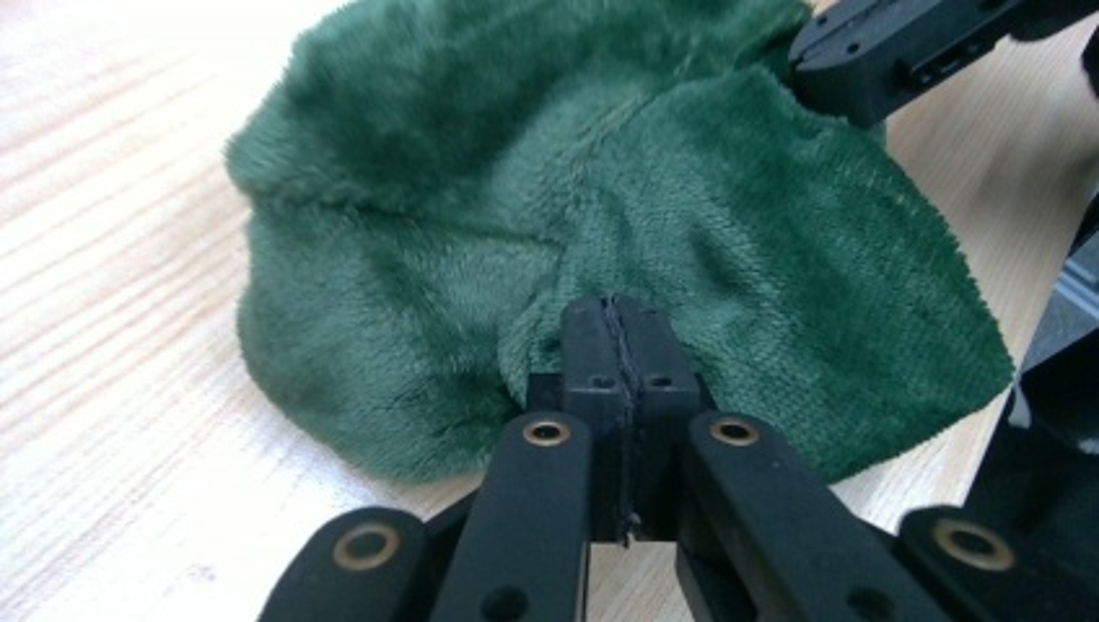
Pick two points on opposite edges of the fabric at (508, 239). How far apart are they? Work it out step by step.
Actual size ≈ 11.8 cm
Opposite edges: (250, 239), (952, 239)
Apparent size = 952 − 250 = 702 px
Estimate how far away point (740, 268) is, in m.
0.09
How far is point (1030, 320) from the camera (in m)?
0.19
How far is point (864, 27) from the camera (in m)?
0.12
